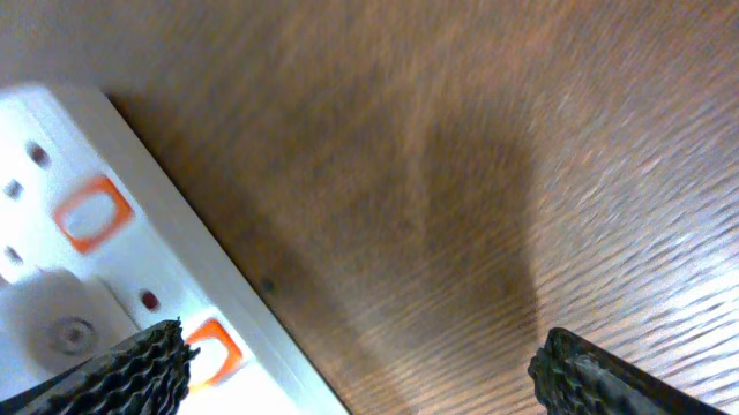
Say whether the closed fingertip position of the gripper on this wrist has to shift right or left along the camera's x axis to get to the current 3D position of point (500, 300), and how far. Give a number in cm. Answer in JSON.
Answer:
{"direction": "right", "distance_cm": 3.7}

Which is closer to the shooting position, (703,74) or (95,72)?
(703,74)

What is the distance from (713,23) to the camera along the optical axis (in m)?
0.077

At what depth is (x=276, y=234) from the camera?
0.396 ft

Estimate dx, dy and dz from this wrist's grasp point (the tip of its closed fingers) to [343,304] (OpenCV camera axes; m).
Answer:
(-0.007, -0.004, 0.024)

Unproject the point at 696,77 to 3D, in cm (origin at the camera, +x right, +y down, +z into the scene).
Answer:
(7.1, -2.8, 8.0)

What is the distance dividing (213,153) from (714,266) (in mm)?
138

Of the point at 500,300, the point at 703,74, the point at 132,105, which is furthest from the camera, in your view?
the point at 132,105

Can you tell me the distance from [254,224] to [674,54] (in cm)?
11.8

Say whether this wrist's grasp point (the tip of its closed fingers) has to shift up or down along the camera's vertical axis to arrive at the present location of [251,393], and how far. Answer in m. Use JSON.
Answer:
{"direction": "down", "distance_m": 0.020}

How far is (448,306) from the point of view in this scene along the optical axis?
10.8 cm

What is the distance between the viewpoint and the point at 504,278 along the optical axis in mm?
101

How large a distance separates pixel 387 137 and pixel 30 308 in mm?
95

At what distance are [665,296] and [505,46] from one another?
2.84 inches

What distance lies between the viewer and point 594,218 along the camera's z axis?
0.091 metres

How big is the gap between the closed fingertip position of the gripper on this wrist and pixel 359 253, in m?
0.028

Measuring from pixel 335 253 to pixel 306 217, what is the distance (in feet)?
0.047

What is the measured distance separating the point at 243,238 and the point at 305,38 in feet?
0.216

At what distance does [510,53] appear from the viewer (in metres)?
0.089

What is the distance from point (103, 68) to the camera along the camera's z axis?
12.8 cm

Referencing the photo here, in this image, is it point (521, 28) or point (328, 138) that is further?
point (328, 138)

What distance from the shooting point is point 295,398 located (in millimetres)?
112

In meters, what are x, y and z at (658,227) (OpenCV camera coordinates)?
(0.069, 0.005, 0.087)

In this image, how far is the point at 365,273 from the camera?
0.374ft

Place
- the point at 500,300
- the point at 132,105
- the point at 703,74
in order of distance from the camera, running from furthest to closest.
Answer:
the point at 132,105 → the point at 500,300 → the point at 703,74

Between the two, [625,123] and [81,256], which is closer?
[625,123]

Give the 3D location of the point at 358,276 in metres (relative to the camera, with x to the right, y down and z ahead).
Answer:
(-0.002, 0.021, 0.115)
